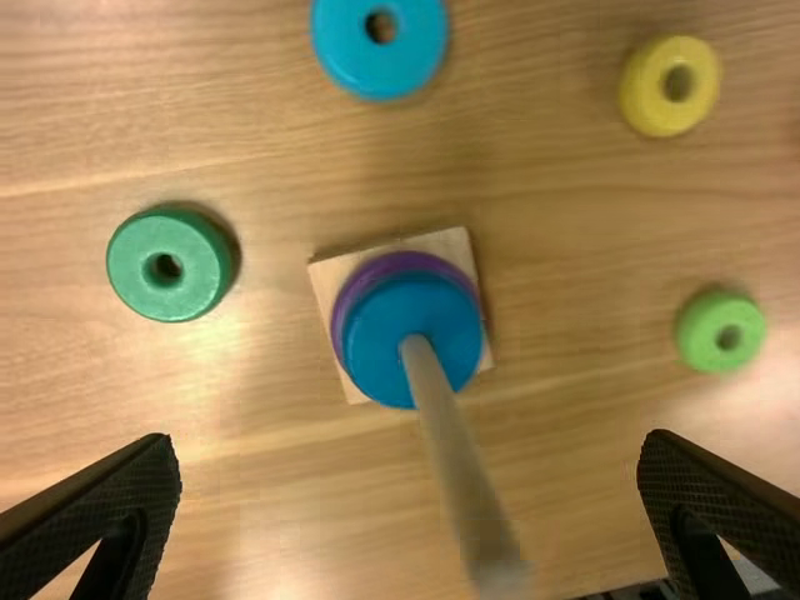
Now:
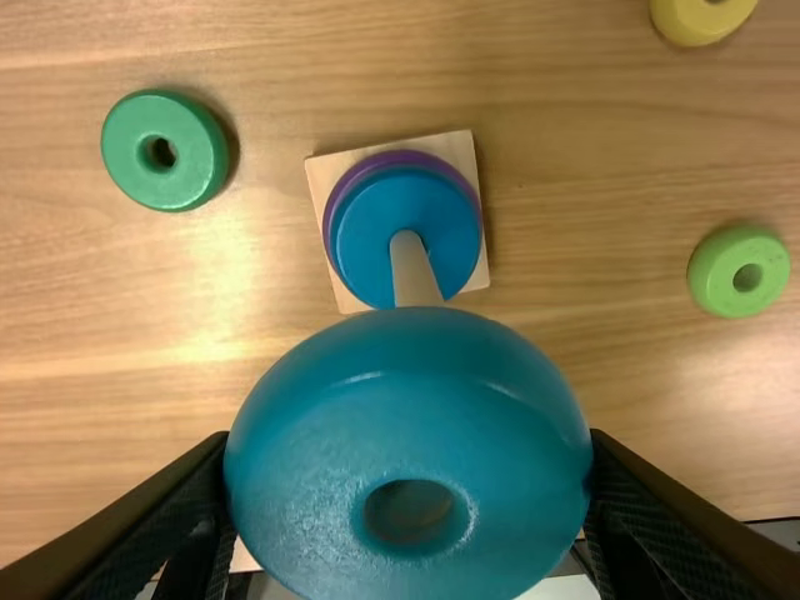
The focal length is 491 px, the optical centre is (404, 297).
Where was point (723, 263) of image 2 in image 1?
[705, 325]
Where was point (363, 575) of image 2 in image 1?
out of view
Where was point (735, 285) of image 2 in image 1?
[717, 344]
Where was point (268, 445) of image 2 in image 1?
moved
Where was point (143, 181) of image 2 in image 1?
[149, 296]
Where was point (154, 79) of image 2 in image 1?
[156, 196]
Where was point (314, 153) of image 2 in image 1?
[315, 255]
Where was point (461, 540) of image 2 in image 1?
out of view
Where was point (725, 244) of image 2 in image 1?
[705, 308]
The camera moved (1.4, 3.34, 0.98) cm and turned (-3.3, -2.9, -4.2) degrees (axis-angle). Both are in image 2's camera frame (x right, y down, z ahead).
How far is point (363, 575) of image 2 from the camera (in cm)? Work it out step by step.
In image 1: out of view, so can't triangulate
Depth by eye: about 8.0 cm
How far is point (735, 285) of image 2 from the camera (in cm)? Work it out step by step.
In image 1: (717, 344)
Lens distortion: small
Corrected for the turn = (717, 344) rotated by (3.3, 2.9, 4.2) degrees = (748, 341)
Shift in y = 341 - 285 = 56 px
Pixels from centre = 341 - 297 = 44 px
Depth = (focal length * move down - pixels from centre * move ahead) / shift = (491 * 3.34 - 44 * 0.98) / 56 = (1639.94 - 43.12) / 56 = 1596.82 / 56 = 28.5 cm
